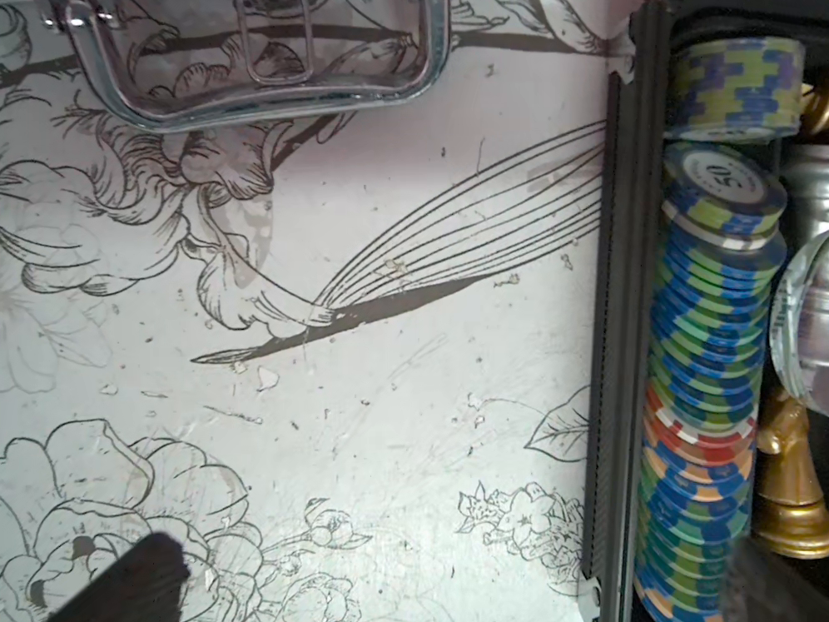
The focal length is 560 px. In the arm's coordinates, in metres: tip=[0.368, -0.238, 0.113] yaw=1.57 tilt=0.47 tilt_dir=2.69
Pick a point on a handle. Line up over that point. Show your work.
Handle: pixel (255, 100)
Spot straight below the gripper: (393, 392)
Gap right in the image ≈ -0.041 m
Gap up in the image ≈ 0.089 m
Image right, in the arm's axes = (cos(yaw), sin(yaw)) = (cos(1.57), sin(1.57)) = (0.001, 1.000)
Image up, in the arm's axes = (-sin(yaw), cos(yaw)) = (-1.000, 0.001)
Move = gap right * image right + gap up * image up = -0.041 * (0.001, 1.000) + 0.089 * (-1.000, 0.001) = (-0.089, -0.041) m
Target = tip + move = (0.368, -0.238) + (-0.089, -0.041) = (0.279, -0.279) m
Distance to move = sqrt((-0.089)^2 + (-0.041)^2) = 0.098 m
Lined up to begin with (within 0.02 m)? 0.098 >= 0.02, so no
